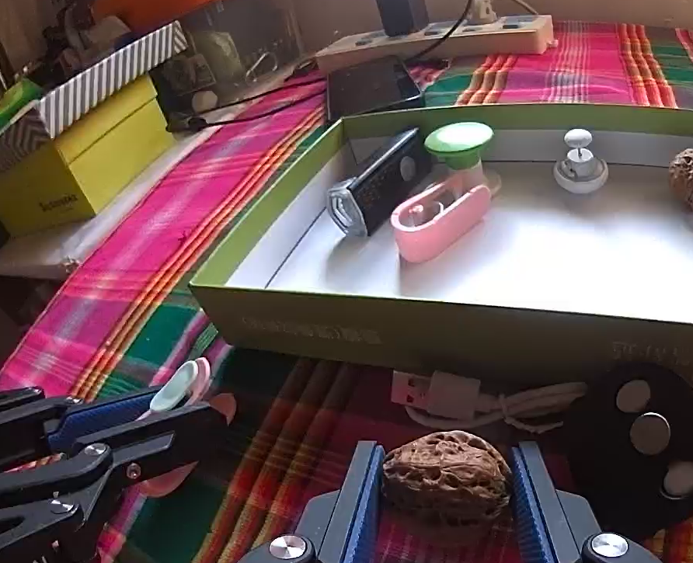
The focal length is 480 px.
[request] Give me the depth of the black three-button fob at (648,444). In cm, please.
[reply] It's 9.6 cm away.
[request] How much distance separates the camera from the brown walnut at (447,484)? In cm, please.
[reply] Maybe 9.9 cm.
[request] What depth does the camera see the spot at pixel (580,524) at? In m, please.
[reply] It's about 0.074 m away.
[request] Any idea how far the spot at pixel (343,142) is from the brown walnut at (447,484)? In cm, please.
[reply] About 21.9 cm apart.
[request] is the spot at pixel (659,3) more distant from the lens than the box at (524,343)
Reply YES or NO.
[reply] YES
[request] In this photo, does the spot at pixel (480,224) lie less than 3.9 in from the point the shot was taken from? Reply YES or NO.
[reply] NO
